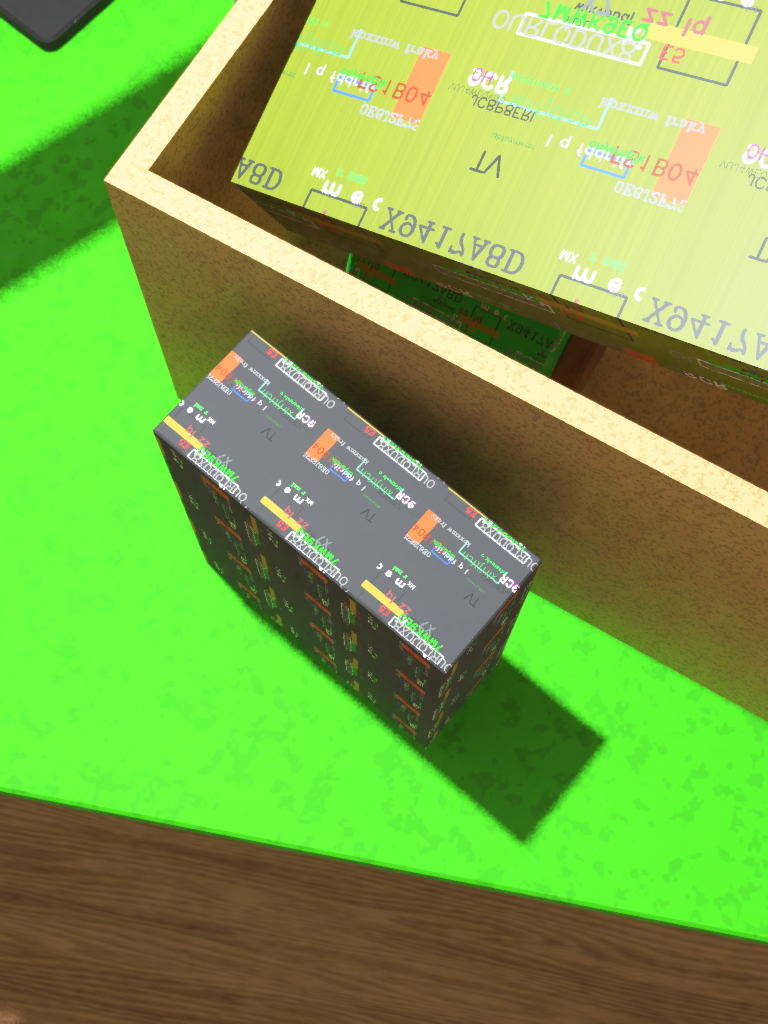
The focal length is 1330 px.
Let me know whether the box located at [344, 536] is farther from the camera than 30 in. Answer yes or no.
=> No
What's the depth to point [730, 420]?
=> 29.2 in
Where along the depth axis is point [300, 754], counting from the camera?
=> 26.9 in
